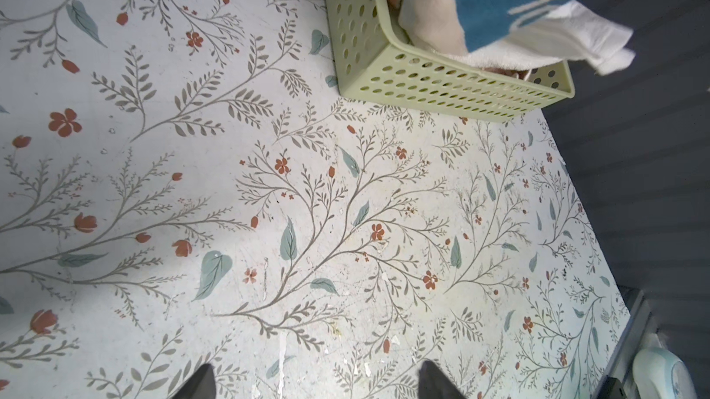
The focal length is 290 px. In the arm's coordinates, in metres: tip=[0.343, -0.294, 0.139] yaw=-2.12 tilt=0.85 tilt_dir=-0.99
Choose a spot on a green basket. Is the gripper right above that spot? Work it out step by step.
Green basket: at (386, 72)
Where the gripper would land: (234, 340)
Offset right in the image ~ 0.101 m
Offset up in the image ~ 0.199 m
Image right, in the arm's axes = (cos(yaw), sin(yaw)) = (cos(-2.12), sin(-2.12)) = (-0.522, -0.853)
Image up, in the arm's axes = (-sin(yaw), cos(yaw)) = (0.853, -0.522)
Move = offset right * image right + offset up * image up = 0.101 * (-0.522, -0.853) + 0.199 * (0.853, -0.522) = (0.117, -0.190) m
New position = tip + move = (0.343, -0.294) + (0.117, -0.190) = (0.460, -0.484) m
Distance to move = sqrt(0.117**2 + (-0.190)**2) = 0.223 m
Lined up (within 0.02 m)? 0.223 >= 0.02, so no
